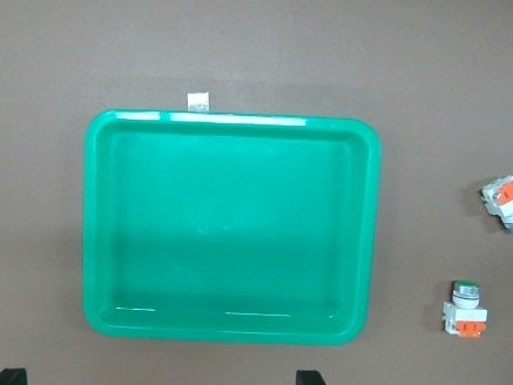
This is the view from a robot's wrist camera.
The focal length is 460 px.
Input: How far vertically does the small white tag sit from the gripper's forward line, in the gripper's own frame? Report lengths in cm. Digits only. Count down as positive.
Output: -15.8
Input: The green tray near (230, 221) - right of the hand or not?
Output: Yes
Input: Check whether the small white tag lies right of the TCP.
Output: Yes
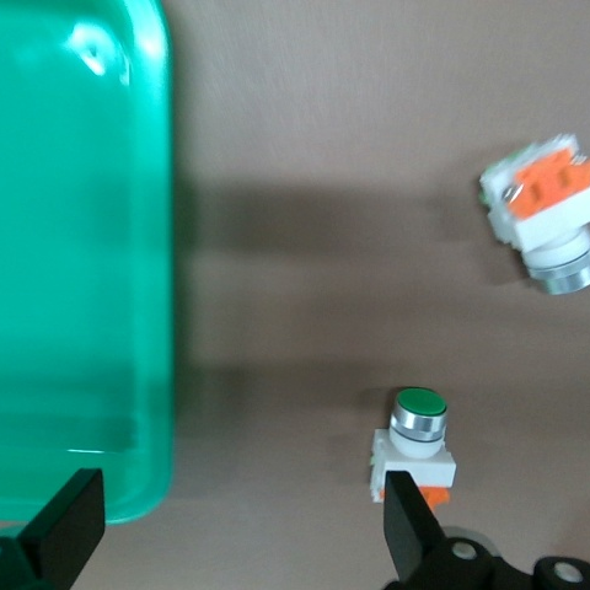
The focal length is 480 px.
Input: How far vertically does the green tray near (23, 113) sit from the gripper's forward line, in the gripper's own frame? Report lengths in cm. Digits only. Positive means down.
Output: -14.0
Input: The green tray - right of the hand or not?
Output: No
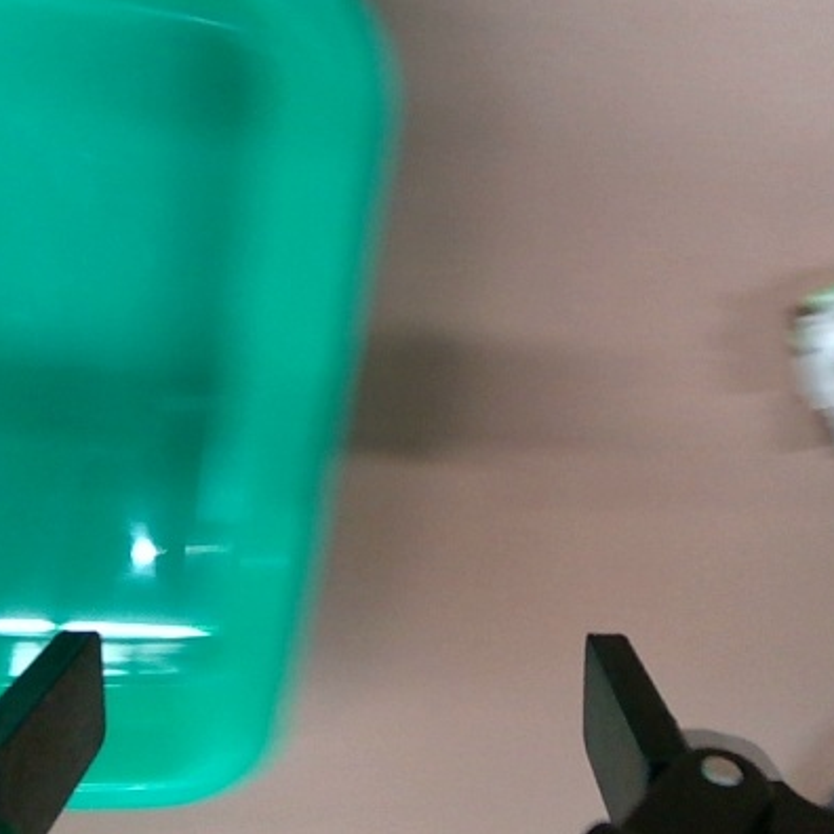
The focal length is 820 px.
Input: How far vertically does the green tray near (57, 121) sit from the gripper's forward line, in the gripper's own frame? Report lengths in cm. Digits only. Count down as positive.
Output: -11.1
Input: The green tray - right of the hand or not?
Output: No
